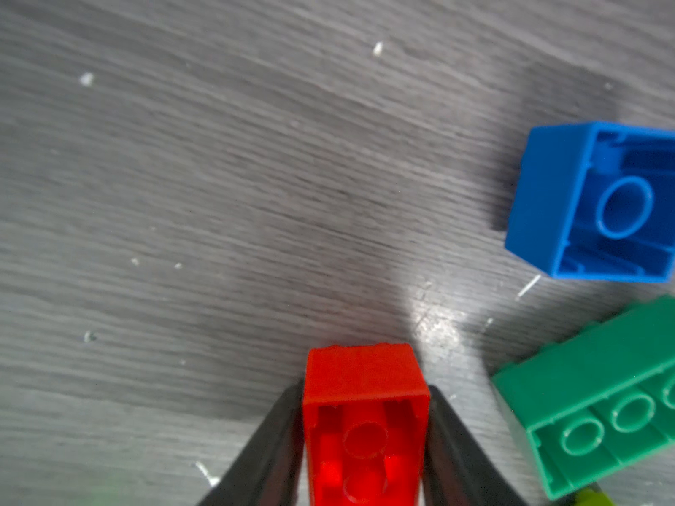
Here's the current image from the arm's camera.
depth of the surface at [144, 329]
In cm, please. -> 8.7 cm
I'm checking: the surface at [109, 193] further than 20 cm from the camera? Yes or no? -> No
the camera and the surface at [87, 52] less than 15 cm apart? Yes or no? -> Yes
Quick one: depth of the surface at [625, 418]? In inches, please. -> 3.3 in
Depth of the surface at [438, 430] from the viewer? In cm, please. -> 7.1 cm
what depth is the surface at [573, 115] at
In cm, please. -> 7.2 cm
